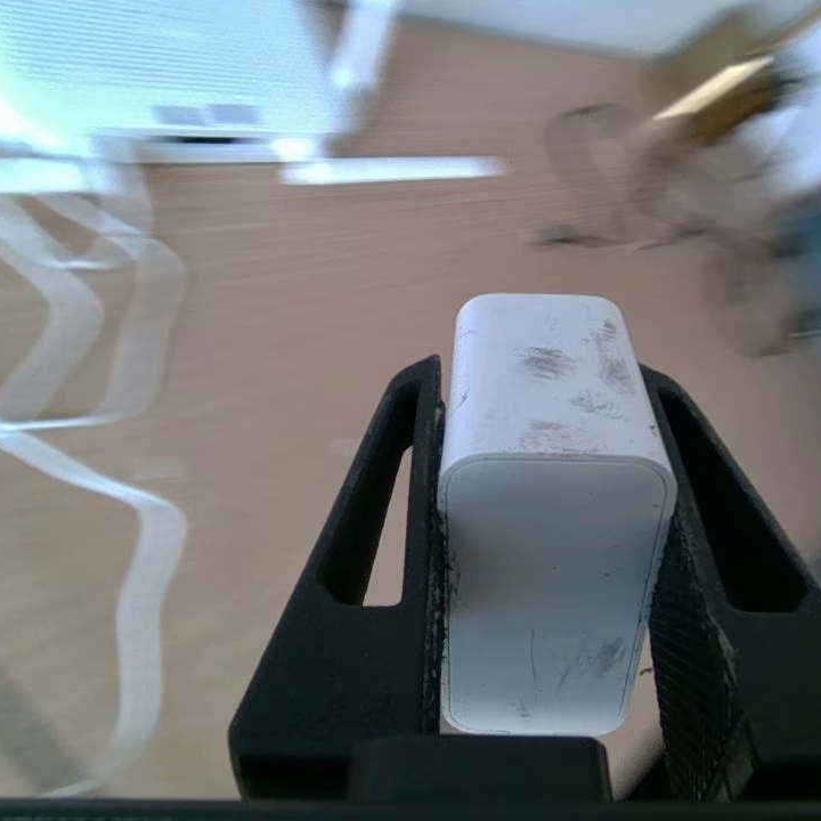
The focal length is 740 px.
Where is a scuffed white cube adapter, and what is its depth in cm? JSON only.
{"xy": [552, 502], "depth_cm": 9.3}
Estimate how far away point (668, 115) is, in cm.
82.1
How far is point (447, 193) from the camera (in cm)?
54.0
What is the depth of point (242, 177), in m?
0.427
